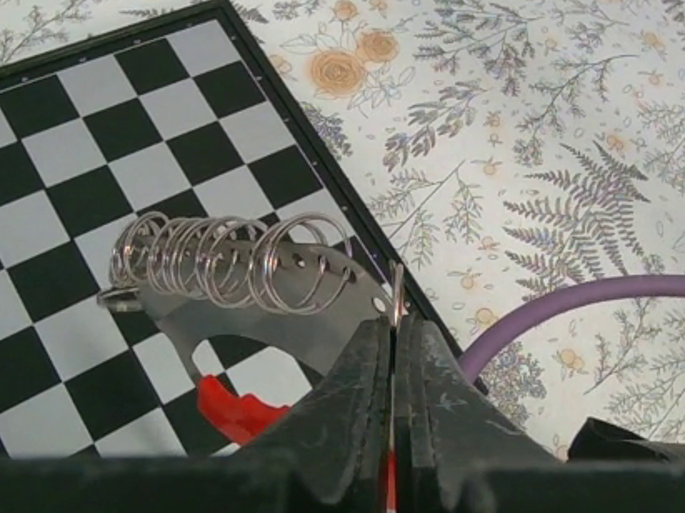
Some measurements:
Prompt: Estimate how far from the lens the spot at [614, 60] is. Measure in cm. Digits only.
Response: 55.2

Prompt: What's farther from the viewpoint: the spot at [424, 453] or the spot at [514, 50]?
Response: spot at [514, 50]

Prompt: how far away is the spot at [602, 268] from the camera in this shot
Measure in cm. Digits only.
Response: 47.5

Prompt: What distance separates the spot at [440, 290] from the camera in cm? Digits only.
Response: 45.2

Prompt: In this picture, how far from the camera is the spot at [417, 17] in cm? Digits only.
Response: 53.9

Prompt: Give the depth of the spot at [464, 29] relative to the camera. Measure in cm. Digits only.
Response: 54.1

